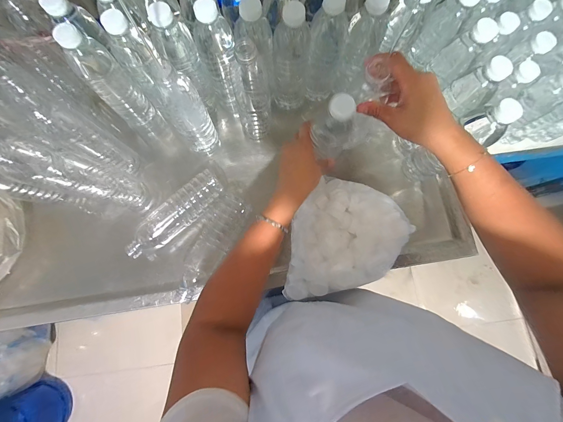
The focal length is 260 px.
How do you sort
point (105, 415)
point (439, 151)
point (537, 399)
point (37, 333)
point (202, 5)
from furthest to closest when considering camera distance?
point (105, 415) > point (37, 333) > point (202, 5) > point (439, 151) > point (537, 399)

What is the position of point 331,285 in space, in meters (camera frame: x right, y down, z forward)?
(0.083, 0.123, 0.424)

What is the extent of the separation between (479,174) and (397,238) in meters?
0.149

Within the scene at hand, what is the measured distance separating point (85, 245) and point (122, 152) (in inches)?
8.05

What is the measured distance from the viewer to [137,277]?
0.493 m

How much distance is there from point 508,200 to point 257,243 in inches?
12.05

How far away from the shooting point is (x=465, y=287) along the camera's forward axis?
4.158ft

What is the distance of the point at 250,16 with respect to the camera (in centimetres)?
35.9

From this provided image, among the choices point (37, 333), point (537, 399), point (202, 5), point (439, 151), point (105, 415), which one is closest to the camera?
point (537, 399)

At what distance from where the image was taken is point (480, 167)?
302mm

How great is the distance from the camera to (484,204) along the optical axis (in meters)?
0.310

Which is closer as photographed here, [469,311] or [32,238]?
[32,238]

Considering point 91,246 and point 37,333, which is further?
point 37,333

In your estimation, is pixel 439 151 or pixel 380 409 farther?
pixel 439 151

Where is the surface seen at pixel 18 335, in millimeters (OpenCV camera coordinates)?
(-1114, 529, 1087)

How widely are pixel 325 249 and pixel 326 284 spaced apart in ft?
0.187

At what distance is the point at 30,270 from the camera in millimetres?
504

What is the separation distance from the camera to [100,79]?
15.97 inches

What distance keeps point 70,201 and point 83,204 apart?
0.066ft

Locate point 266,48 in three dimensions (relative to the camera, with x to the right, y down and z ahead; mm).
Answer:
(-25, -269, 426)

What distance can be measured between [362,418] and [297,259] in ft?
0.889

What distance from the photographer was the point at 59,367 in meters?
1.302

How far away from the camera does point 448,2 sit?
1.373 feet
